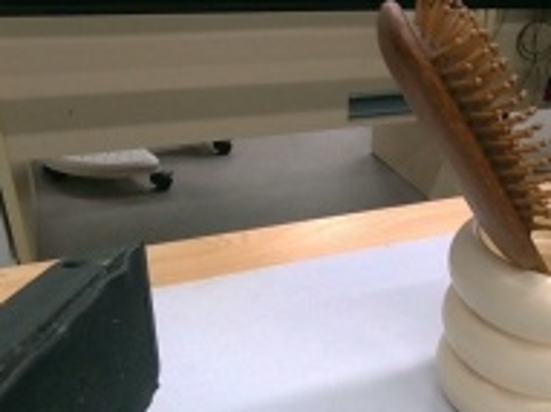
| far object point (258, 87) vs point (263, 303) | point (258, 87) |
| point (437, 102) depth (from camera) | 9.1 in |
| sensor-to-point (390, 113) distance | 64.7 in |
| point (284, 286) ↔ point (379, 375) distance | 4.3 in |
| extra camera distance point (405, 197) compared to point (284, 286) | 59.5 in |
| point (379, 375) depth estimate | 13.9 in |
